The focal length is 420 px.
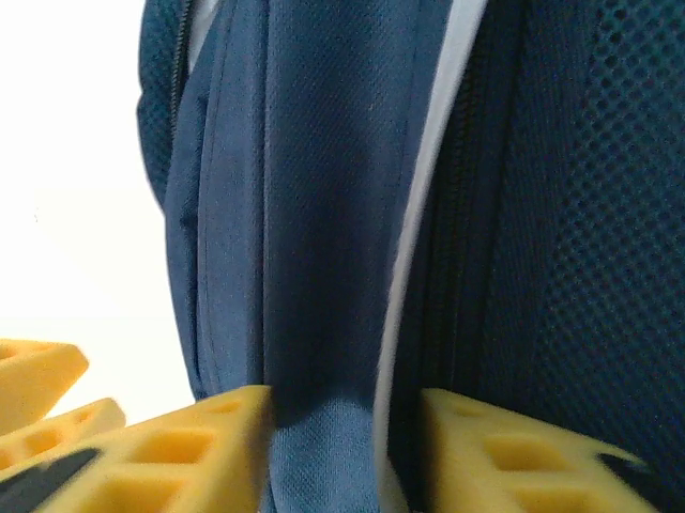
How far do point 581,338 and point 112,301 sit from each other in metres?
0.291

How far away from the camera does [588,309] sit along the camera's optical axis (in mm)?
72

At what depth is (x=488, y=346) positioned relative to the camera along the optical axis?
0.081 m

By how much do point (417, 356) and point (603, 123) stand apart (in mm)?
51

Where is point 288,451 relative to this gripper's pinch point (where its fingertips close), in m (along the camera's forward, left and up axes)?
(0.001, 0.013, -0.011)

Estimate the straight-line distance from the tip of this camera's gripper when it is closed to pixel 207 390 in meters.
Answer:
0.060

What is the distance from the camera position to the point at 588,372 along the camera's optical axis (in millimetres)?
73

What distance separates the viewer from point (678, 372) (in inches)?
2.69

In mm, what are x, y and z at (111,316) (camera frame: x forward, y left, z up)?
(289, 158, -42)

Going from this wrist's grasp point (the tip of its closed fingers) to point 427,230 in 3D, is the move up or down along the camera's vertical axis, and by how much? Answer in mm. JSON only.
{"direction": "up", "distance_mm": 38}

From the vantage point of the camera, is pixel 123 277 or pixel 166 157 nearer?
pixel 166 157

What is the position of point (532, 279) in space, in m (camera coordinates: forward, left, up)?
(0.075, -0.034, -0.004)

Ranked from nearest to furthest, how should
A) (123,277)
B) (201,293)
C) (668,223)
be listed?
1. (668,223)
2. (201,293)
3. (123,277)

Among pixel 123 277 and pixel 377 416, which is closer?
pixel 377 416

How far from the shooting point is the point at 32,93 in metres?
0.294

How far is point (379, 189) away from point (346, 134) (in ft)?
0.042

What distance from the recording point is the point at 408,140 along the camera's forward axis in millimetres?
75

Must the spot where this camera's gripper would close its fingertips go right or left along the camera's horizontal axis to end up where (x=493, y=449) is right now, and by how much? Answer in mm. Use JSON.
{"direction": "right", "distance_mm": 24}

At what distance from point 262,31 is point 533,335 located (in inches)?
3.09

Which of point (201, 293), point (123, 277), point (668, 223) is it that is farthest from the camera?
point (123, 277)

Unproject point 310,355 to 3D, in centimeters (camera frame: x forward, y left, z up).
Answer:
(9.2, 0.6, -2.2)

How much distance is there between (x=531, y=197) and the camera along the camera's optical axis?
73 millimetres

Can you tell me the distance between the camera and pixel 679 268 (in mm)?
66

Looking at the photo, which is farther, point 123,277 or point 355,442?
point 123,277

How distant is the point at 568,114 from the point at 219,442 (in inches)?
3.04

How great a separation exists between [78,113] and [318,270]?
0.269 m

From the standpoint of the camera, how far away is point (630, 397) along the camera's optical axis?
0.234 feet
